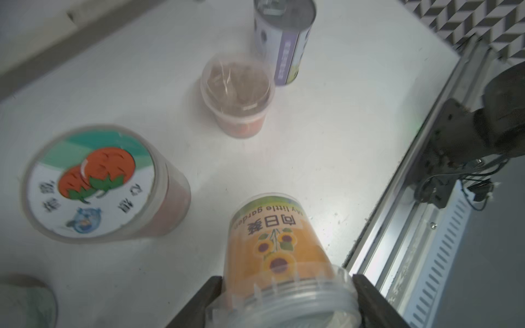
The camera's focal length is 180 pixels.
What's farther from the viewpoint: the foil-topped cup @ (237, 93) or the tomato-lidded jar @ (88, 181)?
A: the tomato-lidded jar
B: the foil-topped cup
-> B
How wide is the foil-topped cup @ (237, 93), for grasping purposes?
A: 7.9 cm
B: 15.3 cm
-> A
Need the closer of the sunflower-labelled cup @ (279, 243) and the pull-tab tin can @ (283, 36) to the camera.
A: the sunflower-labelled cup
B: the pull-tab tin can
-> A
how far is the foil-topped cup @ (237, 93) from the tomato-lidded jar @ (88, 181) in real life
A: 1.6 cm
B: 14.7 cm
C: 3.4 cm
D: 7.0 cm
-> B
